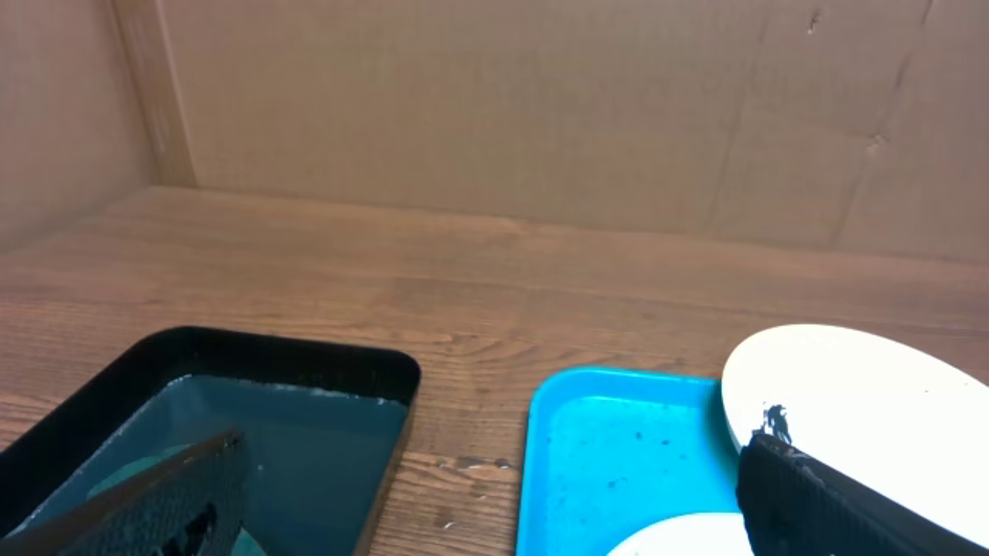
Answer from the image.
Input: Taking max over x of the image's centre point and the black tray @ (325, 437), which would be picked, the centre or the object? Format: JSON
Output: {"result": "the centre"}
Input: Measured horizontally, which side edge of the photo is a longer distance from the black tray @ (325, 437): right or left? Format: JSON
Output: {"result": "right"}
